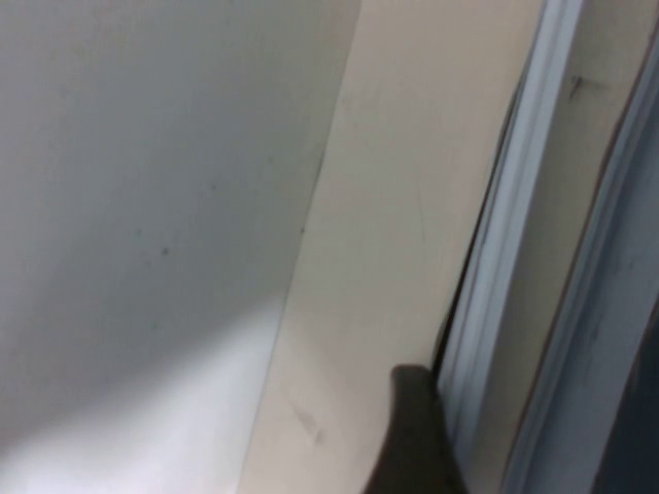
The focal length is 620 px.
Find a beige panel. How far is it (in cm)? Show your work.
Location: (381, 206)
Endpoints: (307, 226), (461, 265)
Size in the image = √((461 - 307)² + (265 - 226)²) = 159 px
Physical size ≈ 3.5 cm
Depth = focal length · physical size / size in the image = 620 · 3.5 / 159 = 13.6 cm
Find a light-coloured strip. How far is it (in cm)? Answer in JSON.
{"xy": [514, 206], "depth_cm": 11.7}
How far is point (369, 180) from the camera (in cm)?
13.0
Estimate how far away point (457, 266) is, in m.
0.122
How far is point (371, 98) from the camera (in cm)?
12.9
